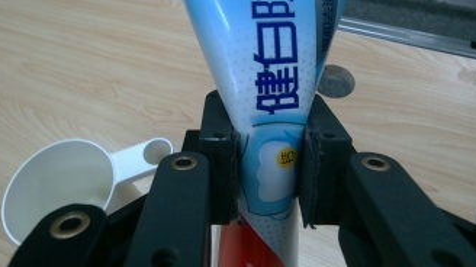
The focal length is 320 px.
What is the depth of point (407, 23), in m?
1.257
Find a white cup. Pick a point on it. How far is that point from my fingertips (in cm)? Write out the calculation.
Where the fingertips would meet: at (258, 111), depth ≈ 11.2 cm
White cup: at (71, 174), depth ≈ 25.1 cm
Ahead = object depth − fingertip depth = 25.1 − 11.2 = 13.9 cm
Right of the fingertips ≈ -13.8 cm
Down from the fingertips ≈ 5.9 cm
Distance = √(ahead² + right² + down²) = √(13.9² + (-13.8)² + 5.9²) = 20.5 cm
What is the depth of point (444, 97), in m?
0.345
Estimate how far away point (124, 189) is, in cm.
22.0
